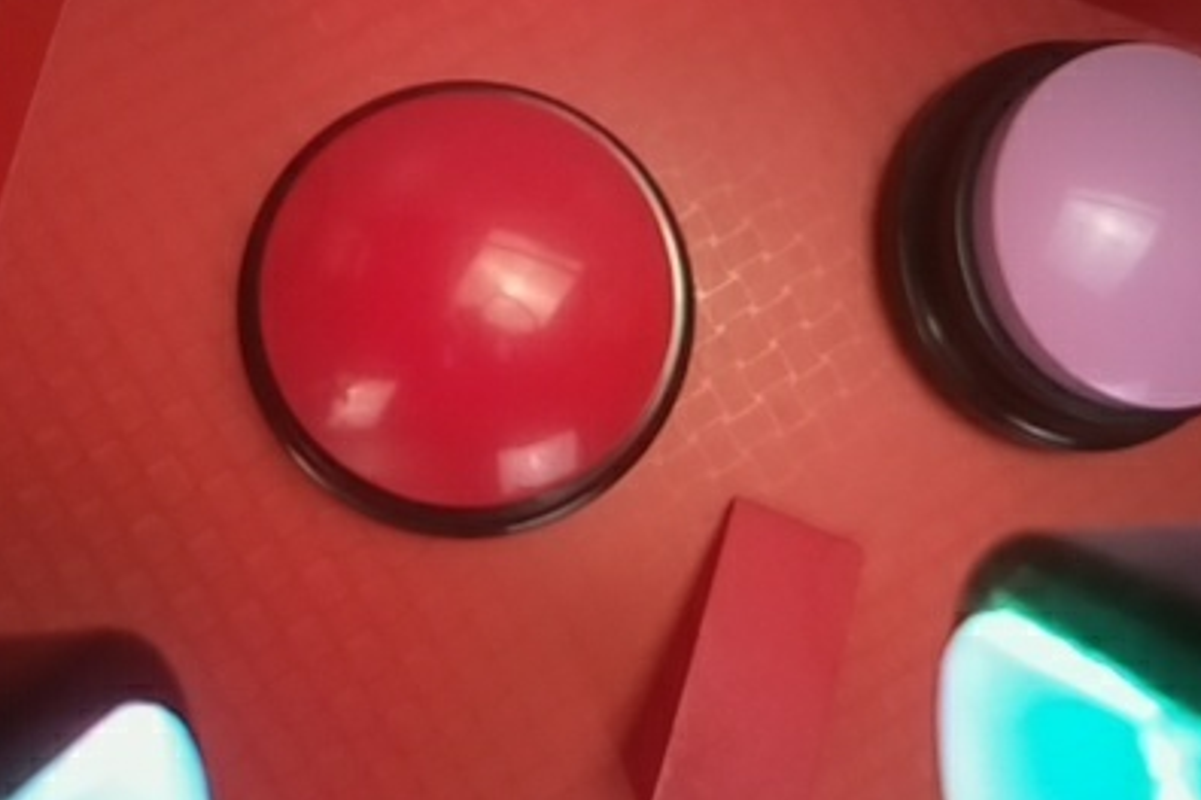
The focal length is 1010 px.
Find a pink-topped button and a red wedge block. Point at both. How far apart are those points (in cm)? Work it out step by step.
Pink-topped button: at (1141, 229), depth ≈ 18.5 cm
Red wedge block: at (752, 685), depth ≈ 18.8 cm
Difference across the image ≈ 11.3 cm
Depth difference = 18.8 - 18.5 = 0.3 cm
Straight-line distance = sqrt(difference across the image^2 + depth difference^2) = sqrt(11.3^2 + 0.3^2) = 11.3 cm
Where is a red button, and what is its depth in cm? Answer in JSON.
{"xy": [466, 296], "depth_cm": 16.6}
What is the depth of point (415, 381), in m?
0.165
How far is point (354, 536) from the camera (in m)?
0.195
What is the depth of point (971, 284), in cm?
18.9
